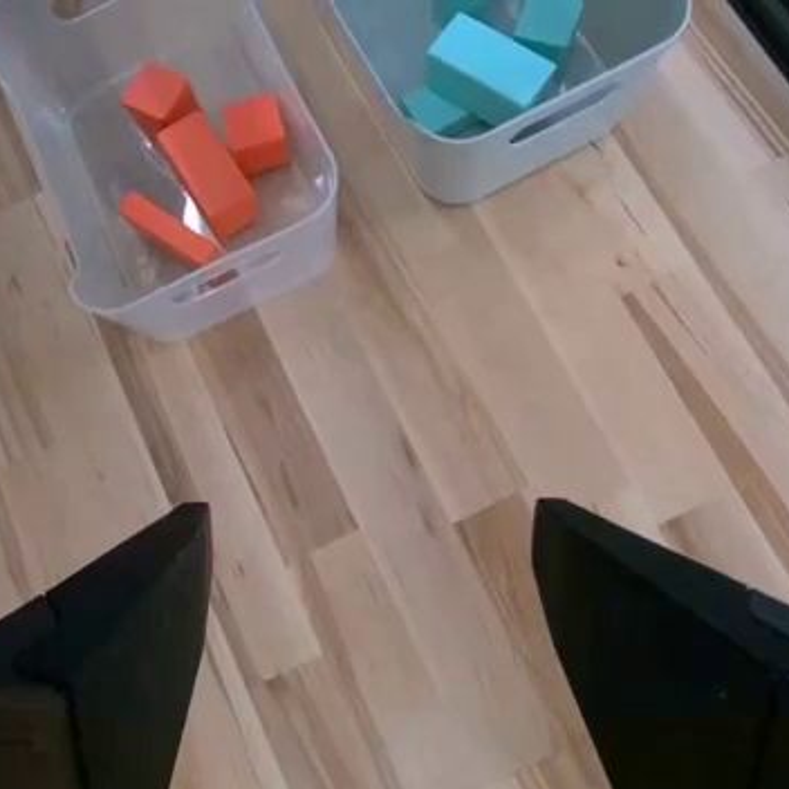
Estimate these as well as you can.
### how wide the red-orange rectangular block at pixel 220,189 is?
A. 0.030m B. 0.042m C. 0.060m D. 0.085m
A

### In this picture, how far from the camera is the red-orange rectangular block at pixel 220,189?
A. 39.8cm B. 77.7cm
A

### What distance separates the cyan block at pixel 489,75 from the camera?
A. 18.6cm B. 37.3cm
B

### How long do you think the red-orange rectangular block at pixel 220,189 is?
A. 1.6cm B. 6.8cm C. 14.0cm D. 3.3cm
B

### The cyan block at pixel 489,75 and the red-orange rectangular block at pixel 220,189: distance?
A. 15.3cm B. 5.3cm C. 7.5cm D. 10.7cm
A

